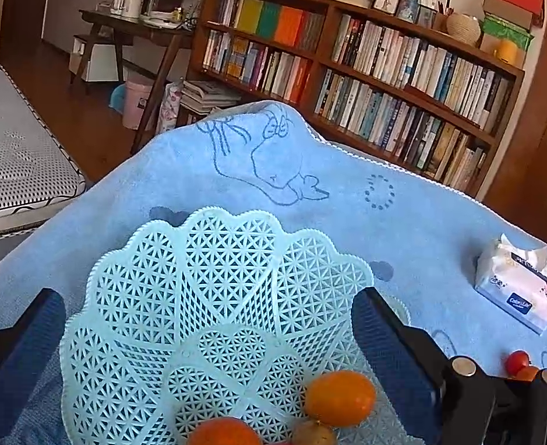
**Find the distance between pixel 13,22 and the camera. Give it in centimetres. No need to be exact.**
343

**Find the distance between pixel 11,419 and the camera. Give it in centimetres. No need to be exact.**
6

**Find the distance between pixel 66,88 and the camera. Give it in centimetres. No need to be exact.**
253

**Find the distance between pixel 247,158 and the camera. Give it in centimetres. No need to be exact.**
37

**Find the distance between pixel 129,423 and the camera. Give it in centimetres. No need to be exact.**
15

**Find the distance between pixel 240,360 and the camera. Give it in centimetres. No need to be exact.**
22

